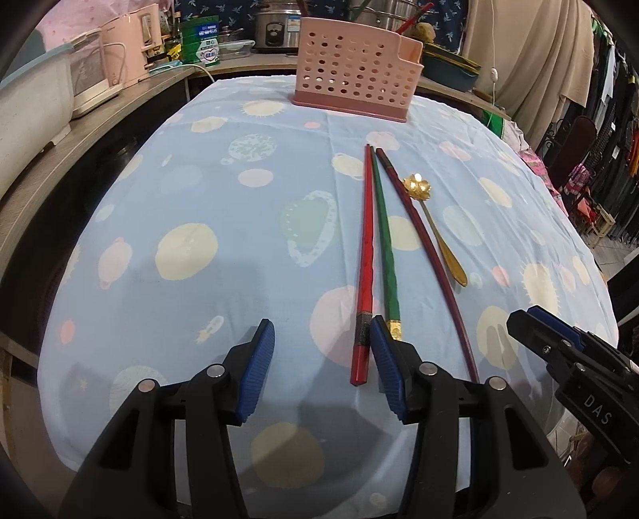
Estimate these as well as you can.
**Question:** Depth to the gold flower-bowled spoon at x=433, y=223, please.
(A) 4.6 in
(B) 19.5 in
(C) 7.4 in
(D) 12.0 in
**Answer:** (C) 7.4 in

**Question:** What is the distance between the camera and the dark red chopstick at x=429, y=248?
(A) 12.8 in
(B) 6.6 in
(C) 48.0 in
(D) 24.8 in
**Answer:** (B) 6.6 in

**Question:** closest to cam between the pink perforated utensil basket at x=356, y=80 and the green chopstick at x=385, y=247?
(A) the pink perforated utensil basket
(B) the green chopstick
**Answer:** (B) the green chopstick

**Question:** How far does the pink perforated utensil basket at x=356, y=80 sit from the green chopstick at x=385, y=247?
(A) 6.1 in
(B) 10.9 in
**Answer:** (B) 10.9 in

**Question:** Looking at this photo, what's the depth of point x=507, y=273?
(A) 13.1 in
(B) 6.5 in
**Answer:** (B) 6.5 in

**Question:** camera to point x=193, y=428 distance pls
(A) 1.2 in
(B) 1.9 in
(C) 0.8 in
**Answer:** (B) 1.9 in

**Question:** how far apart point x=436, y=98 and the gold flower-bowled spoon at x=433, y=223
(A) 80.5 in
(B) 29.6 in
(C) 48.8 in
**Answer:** (B) 29.6 in

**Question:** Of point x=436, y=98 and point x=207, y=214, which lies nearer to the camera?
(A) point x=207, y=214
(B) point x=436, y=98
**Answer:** (A) point x=207, y=214

